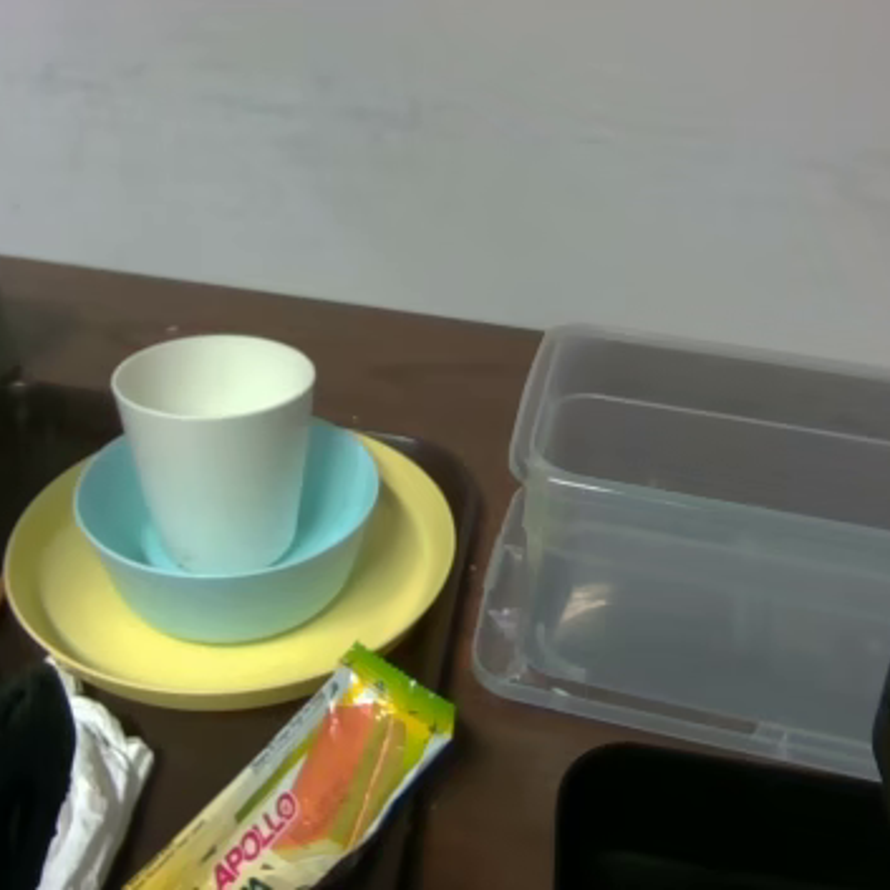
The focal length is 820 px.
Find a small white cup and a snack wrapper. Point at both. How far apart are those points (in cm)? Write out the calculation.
Small white cup: at (215, 389), depth ~ 34.4 cm
Snack wrapper: at (298, 813), depth ~ 24.6 cm
Offset in the image plane ~ 14.3 cm
Depth offset = 34.4 - 24.6 = 9.8 cm
Distance = sqrt(offset in the image plane**2 + depth offset**2) = sqrt(14.3**2 + 9.8**2) = 17.3 cm
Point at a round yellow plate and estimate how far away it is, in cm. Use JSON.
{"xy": [165, 671], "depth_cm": 30.1}
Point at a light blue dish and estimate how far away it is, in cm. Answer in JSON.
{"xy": [202, 608], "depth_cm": 30.0}
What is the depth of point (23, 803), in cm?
8.9
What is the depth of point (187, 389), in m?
0.341
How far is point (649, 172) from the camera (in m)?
0.541
